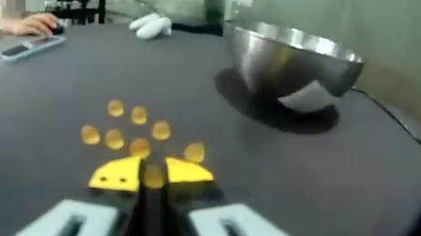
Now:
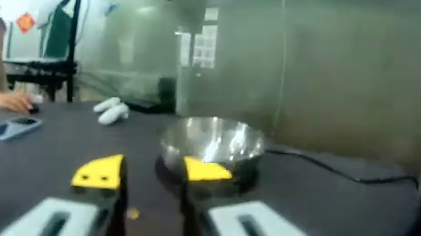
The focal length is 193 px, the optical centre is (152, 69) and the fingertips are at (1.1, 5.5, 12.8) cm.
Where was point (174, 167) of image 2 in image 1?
[248, 79]
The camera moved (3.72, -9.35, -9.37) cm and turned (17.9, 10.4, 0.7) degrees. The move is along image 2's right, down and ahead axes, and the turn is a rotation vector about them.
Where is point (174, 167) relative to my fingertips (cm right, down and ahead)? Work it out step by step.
In image 1: (248, 79)
Lens distortion: too large to triangulate
Depth ~ 27.3 cm
Right of the camera ~ 3.4 cm
Down from the camera ~ 15.4 cm
From the fingertips = (right, down, depth) - fingertips = (3.4, 15.4, 27.3) - (1.1, 5.5, 12.8) = (2.3, 9.9, 14.5) cm
Between the fingers? no
